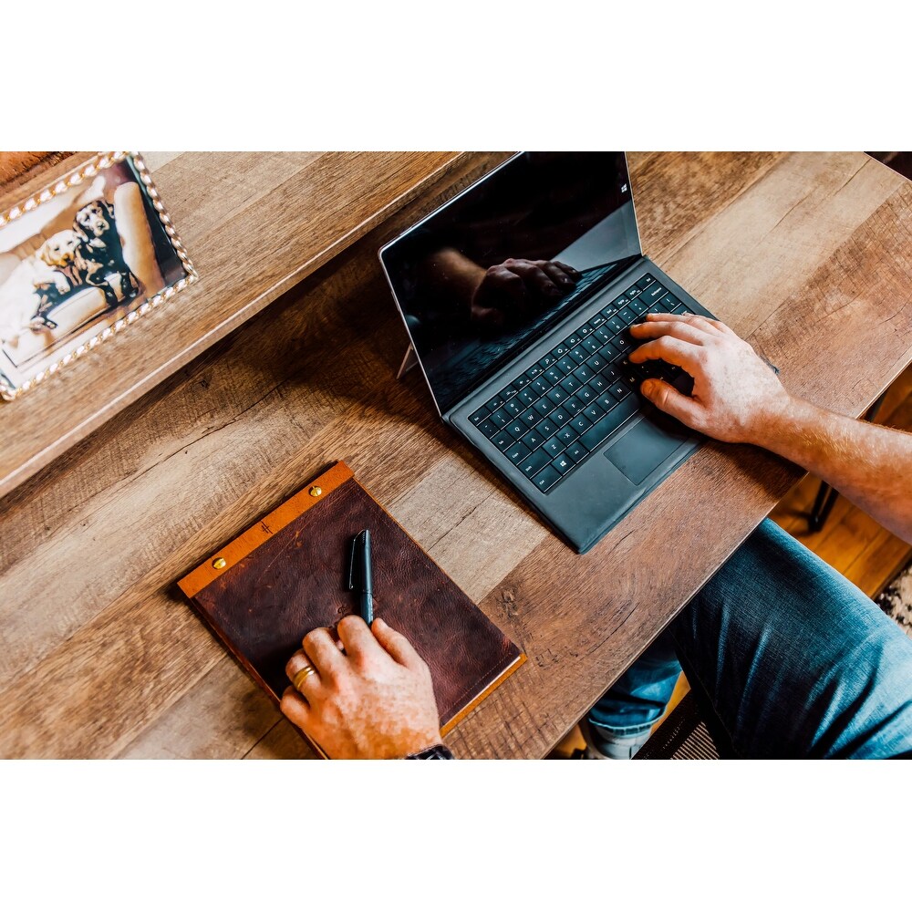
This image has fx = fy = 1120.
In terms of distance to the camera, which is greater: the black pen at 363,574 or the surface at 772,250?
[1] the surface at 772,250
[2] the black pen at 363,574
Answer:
[1] the surface at 772,250
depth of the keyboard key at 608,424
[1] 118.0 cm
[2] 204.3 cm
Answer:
[1] 118.0 cm
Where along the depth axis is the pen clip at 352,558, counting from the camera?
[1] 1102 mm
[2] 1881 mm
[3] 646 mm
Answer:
[1] 1102 mm
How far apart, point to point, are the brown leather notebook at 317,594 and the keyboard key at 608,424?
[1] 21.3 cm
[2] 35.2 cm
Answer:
[2] 35.2 cm
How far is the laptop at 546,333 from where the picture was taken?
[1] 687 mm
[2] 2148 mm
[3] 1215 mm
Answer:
[3] 1215 mm
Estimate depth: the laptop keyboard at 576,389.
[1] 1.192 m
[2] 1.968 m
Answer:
[1] 1.192 m
